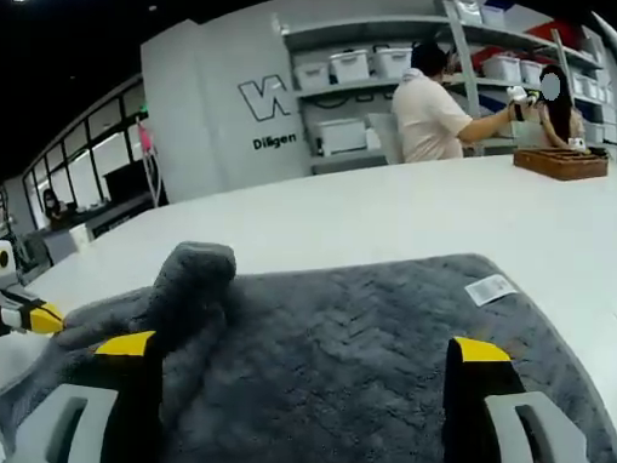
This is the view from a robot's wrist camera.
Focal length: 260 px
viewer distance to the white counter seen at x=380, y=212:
45 centimeters.
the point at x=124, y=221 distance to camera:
215 centimeters.
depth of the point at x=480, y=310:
18 centimeters.
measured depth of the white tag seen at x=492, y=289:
19 centimeters.
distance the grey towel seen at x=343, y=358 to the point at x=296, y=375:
4 centimeters.
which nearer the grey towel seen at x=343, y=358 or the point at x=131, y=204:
The grey towel seen at x=343, y=358.
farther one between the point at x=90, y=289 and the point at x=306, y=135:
The point at x=306, y=135.
